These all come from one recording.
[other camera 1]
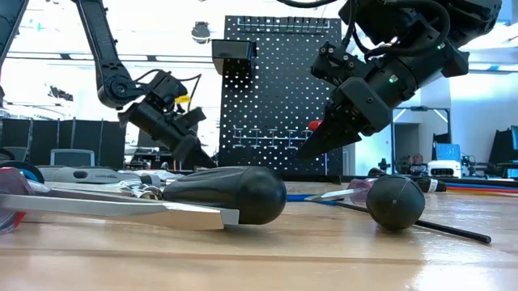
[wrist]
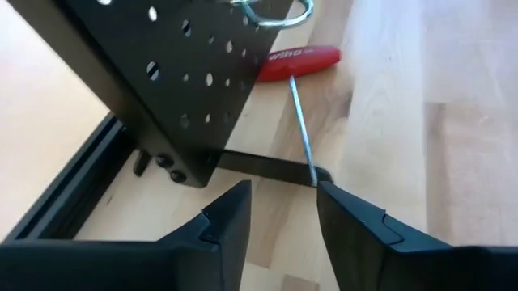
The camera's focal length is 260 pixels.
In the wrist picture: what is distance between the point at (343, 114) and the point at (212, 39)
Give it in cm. 10.7 centimeters
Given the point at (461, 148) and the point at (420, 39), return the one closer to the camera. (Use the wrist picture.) the point at (461, 148)
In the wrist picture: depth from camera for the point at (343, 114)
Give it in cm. 18.5 centimeters
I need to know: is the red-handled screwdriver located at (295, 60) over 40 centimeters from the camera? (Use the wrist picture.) nope
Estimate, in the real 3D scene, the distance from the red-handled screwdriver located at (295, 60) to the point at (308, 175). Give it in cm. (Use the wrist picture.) 9.8 centimeters
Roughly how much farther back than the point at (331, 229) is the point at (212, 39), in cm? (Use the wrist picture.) 3.2 centimeters
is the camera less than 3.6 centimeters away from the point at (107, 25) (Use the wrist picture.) nope
